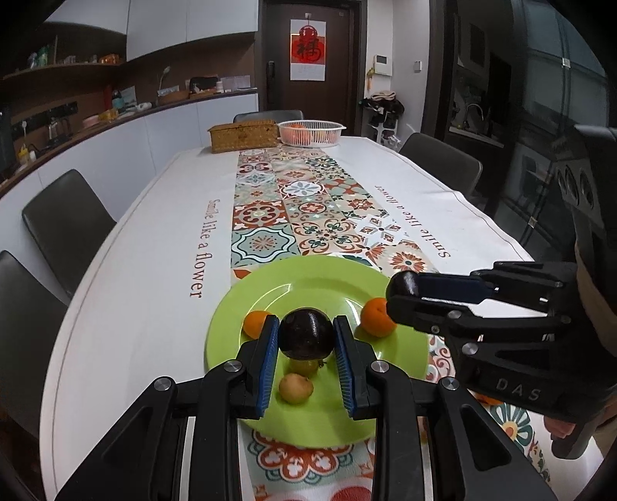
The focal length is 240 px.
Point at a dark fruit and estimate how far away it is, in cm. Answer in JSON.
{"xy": [305, 331], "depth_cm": 10.5}
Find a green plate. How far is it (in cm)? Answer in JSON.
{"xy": [335, 286], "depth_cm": 27.8}
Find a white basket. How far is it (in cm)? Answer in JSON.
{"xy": [318, 133], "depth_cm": 77.6}
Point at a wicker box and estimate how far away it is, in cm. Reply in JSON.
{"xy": [255, 133], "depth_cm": 76.6}
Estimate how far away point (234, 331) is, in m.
0.221
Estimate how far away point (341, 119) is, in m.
2.043
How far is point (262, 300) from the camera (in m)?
0.257
